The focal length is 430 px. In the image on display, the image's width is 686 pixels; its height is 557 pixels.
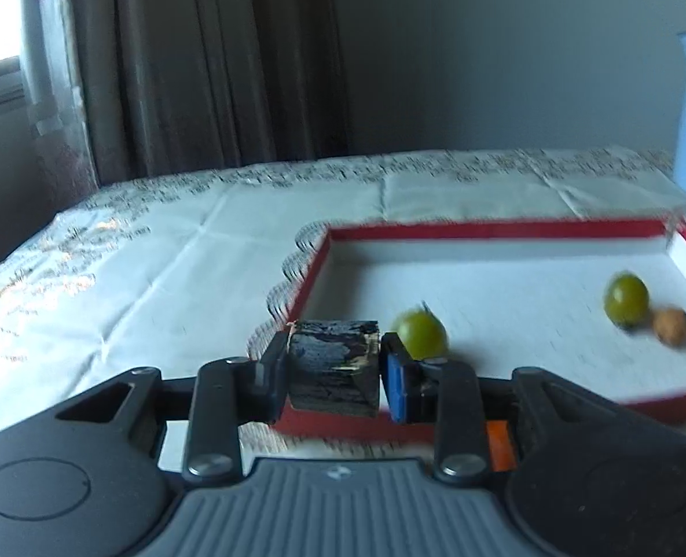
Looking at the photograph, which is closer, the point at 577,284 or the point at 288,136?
the point at 577,284

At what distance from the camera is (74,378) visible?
260 mm

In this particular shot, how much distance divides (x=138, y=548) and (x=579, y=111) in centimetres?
125.3

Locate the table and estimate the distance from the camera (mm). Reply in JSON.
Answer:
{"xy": [119, 287], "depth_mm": 364}

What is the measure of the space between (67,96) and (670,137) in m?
1.424

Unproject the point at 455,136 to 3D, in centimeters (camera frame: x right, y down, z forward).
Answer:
(33.1, -41.0, 118.1)

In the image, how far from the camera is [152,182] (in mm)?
639

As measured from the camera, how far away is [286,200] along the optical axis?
19.62 inches

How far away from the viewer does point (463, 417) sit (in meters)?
0.078

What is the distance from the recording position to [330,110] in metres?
1.286

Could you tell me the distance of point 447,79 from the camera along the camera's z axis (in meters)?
1.106

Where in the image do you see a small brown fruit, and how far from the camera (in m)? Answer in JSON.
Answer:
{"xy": [672, 325], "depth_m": 0.218}

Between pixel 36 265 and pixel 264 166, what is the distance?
36.1 centimetres

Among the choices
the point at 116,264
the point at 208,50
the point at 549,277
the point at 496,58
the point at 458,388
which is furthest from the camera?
the point at 496,58

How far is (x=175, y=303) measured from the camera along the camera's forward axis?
0.336m

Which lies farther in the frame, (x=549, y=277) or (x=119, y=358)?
(x=549, y=277)

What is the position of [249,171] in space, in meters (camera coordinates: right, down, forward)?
(-0.143, -0.161, 0.631)

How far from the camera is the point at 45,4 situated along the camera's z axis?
521 millimetres

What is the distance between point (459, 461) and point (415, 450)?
5.69 inches
